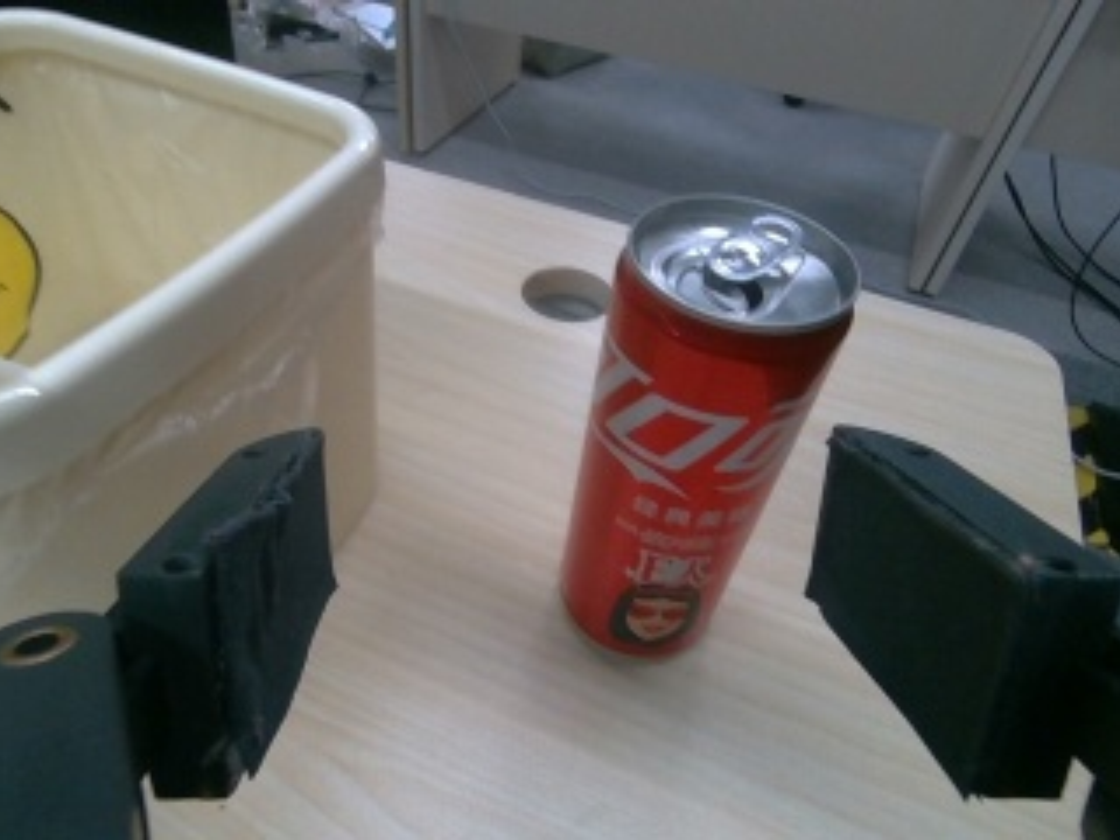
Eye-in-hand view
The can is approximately 5.2 cm in width.
